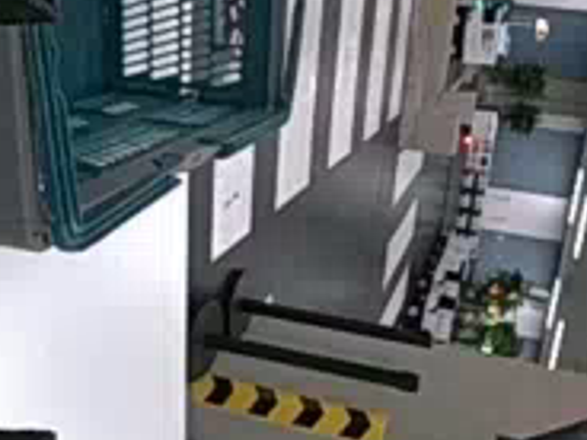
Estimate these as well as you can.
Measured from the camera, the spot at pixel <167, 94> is 0.57 m away.
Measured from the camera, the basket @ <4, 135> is 0.27 m away.
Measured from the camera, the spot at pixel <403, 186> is 7.58 m away.
